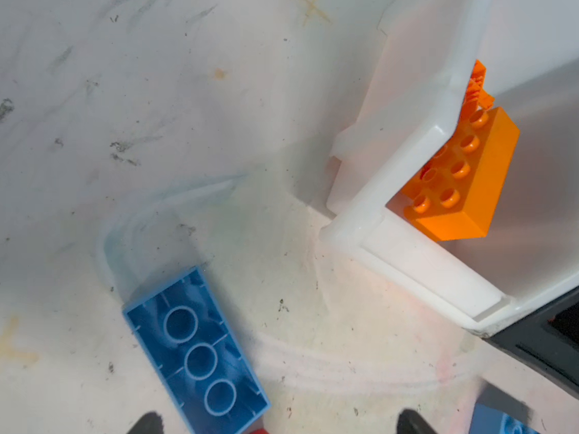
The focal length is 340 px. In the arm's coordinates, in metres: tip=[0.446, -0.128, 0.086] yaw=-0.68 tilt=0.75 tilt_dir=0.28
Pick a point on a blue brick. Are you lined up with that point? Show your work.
Blue brick: at (198, 360)
Going straight down, the gripper lands at: (219, 369)
Offset right in the image ≈ -0.008 m
Offset up in the image ≈ 0.004 m
Image right, in the arm's axes = (cos(yaw), sin(yaw)) = (cos(-0.68), sin(-0.68)) = (0.778, -0.629)
Image up, in the arm's axes = (-sin(yaw), cos(yaw)) = (0.629, 0.778)
Move = offset right × image right + offset up × image up = -0.008 × (0.778, -0.629) + 0.004 × (0.629, 0.778) = (-0.004, 0.008) m
Goal = tip + move = (0.446, -0.128) + (-0.004, 0.008) = (0.442, -0.120) m
Length of the move = √((-0.004)² + 0.008²) = 0.009 m
Lined up (within 0.02 m)? 0.009 < 0.02, so yes
